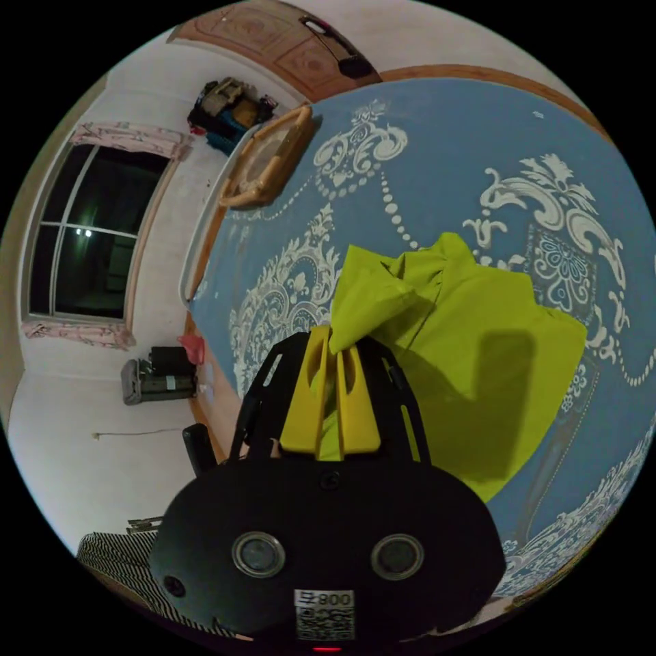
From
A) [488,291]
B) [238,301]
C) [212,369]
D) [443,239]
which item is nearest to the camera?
[488,291]

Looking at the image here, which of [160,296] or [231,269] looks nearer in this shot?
[231,269]

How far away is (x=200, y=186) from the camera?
217.0 cm

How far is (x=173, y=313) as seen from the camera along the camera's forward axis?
9.108 ft

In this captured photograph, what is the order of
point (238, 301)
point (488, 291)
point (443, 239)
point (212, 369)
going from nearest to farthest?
point (488, 291) → point (443, 239) → point (238, 301) → point (212, 369)

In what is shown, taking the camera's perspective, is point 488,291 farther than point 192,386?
No

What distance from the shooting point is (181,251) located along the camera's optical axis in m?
2.484

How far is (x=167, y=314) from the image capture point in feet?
8.825

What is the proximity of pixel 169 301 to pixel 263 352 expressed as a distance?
3483 millimetres

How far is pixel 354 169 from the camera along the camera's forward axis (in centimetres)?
35.3

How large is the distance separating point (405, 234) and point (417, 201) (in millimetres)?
71

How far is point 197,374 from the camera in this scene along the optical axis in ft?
9.668

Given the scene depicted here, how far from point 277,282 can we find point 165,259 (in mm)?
3385

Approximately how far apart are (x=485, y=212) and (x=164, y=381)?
3.996m

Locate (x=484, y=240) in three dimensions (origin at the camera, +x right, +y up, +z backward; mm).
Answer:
(229, 138, -211)

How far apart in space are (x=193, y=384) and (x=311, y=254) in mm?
3761

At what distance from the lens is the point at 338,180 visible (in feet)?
1.247

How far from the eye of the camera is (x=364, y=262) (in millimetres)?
299

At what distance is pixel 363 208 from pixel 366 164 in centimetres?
13.3

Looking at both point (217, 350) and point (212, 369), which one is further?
point (212, 369)

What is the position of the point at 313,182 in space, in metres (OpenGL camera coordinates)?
(-0.049, 0.415, -0.432)

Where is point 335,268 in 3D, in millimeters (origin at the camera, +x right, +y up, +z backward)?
(9, 130, -372)

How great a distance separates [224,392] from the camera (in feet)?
7.168
